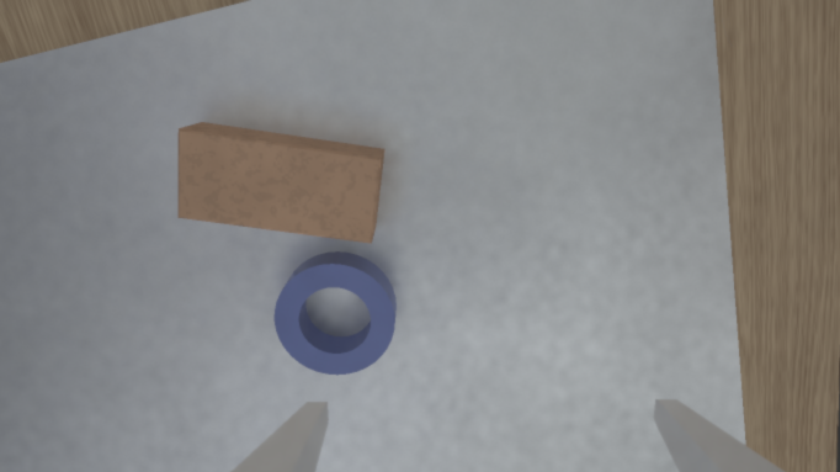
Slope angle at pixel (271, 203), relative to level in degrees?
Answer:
Approx. 0 deg.
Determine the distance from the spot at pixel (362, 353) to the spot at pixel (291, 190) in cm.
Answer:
Approx. 8.1 cm.
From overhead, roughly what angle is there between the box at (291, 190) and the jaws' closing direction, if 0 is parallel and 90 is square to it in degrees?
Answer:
Approx. 9 deg.
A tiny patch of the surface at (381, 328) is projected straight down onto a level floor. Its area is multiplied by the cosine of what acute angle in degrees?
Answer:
Approx. 0 deg.
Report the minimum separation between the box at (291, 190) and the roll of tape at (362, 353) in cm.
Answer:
Approx. 1.4 cm.
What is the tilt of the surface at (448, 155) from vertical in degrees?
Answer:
Approx. 90 deg.
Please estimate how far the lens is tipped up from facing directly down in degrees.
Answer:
Approx. 15 deg.
